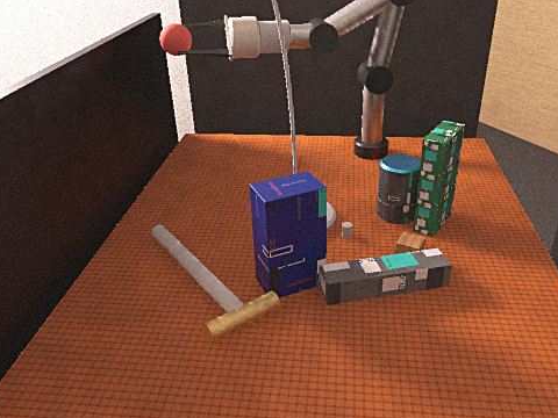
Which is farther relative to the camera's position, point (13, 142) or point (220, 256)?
point (220, 256)

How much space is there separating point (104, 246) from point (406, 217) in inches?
21.23

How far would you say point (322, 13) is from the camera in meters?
1.28

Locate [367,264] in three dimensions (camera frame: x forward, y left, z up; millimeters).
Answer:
(771, -133, -83)

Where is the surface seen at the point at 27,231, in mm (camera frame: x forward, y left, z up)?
(742, 358, -32)

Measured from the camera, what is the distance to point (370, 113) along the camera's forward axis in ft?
3.74

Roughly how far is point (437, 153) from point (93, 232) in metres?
0.61

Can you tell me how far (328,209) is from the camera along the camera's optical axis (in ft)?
3.14

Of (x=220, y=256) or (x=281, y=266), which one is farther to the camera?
(x=220, y=256)

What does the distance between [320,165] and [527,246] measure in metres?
0.47

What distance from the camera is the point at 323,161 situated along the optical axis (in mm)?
1181

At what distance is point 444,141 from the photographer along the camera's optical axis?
81.4cm

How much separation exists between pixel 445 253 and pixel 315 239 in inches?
9.85

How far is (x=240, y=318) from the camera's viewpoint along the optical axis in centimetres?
70.6

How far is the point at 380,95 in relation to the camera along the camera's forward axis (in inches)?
44.13

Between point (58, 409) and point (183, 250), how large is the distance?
0.30 m

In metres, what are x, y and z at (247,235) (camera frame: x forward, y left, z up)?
(0.926, 0.057, -0.047)

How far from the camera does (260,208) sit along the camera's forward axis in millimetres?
705

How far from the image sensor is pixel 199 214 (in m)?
1.00

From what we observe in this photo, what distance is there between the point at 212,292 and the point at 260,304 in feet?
0.27
